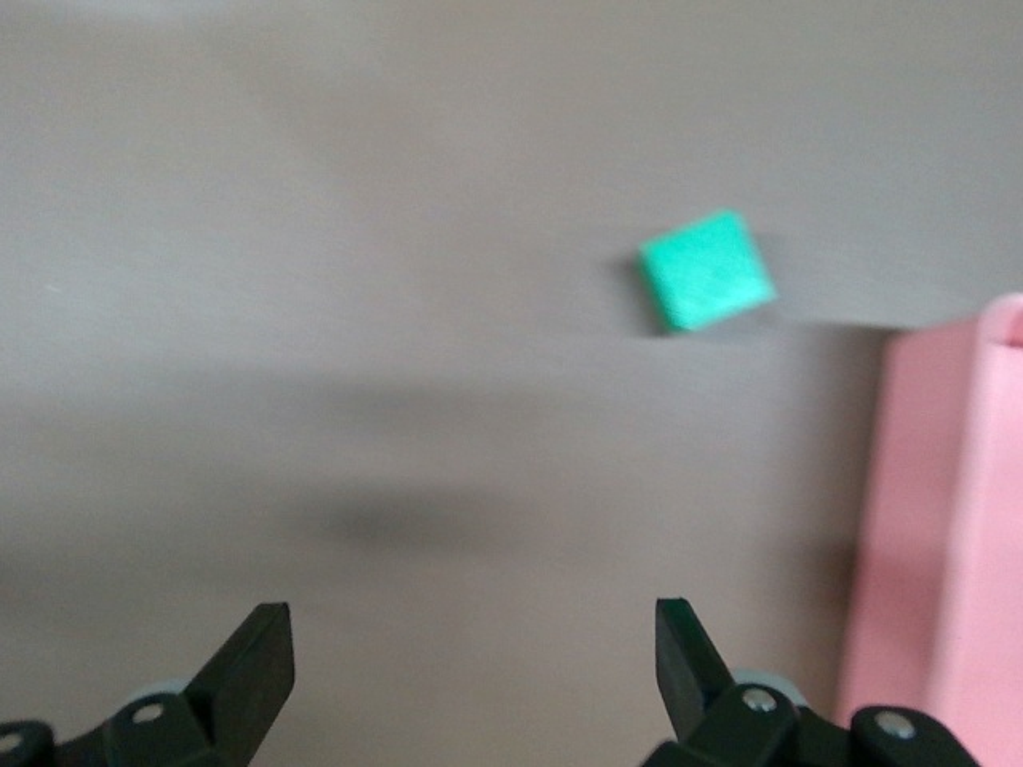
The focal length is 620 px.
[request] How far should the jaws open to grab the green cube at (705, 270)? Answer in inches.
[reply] 2.2 inches
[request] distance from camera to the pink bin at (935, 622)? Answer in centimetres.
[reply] 27.2 centimetres
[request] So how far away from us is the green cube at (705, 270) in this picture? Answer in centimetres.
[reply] 31.0 centimetres
